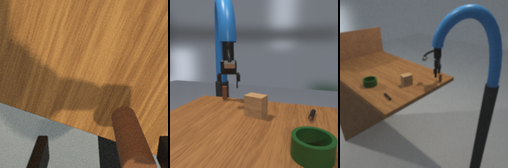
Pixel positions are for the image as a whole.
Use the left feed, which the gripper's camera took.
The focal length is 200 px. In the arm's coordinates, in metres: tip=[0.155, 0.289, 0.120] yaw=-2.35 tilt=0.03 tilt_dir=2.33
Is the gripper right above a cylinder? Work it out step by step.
Cylinder: pixel (132, 146)
Going straight down, the gripper lands at: (98, 102)
Gap right in the picture ≈ 0.020 m
Gap up in the picture ≈ -0.004 m
Picture right, in the arm's axes = (cos(yaw), sin(yaw)) = (cos(-2.35), sin(-2.35)) = (-0.703, -0.711)
Picture up, in the arm's axes = (-sin(yaw), cos(yaw)) = (0.711, -0.703)
Move = gap right × picture right + gap up × picture up = 0.020 × (-0.703, -0.711) + (-0.004) × (0.711, -0.703) = (-0.017, -0.011) m
Target = tip + move = (0.155, 0.289) + (-0.017, -0.011) = (0.138, 0.278) m
Distance to move = √((-0.017)² + (-0.011)²) = 0.02025 m
Lined up (within 0.02 m)? 0.02025 ≥ 0.02, so no
